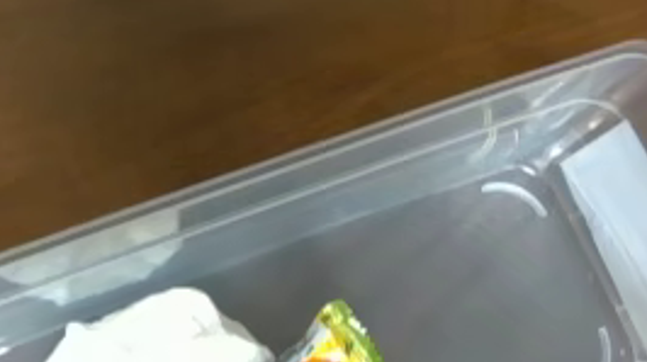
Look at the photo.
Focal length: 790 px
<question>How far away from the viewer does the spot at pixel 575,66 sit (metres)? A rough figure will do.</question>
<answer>0.29</answer>
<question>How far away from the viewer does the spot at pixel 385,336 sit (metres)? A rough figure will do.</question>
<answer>0.34</answer>
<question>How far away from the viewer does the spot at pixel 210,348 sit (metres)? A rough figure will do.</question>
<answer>0.29</answer>
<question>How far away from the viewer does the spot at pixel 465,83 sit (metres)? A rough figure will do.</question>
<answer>0.39</answer>
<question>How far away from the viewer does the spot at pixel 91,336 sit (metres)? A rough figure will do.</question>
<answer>0.29</answer>
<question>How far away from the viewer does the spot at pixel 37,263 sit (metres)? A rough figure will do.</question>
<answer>0.24</answer>
